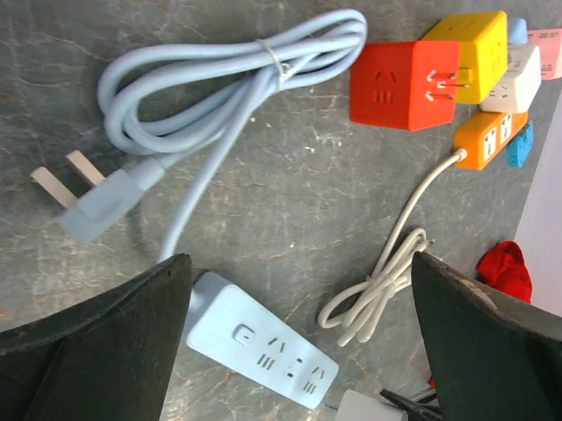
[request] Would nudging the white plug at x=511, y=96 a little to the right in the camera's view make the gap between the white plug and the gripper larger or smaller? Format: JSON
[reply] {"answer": "larger"}
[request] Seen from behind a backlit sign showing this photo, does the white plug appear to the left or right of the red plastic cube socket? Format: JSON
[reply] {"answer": "left"}
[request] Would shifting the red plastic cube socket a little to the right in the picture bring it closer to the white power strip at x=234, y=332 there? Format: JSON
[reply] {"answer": "no"}
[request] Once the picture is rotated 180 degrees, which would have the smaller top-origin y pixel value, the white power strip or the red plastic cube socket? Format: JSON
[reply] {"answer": "the white power strip"}
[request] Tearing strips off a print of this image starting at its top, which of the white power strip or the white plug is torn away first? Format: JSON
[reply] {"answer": "the white plug"}
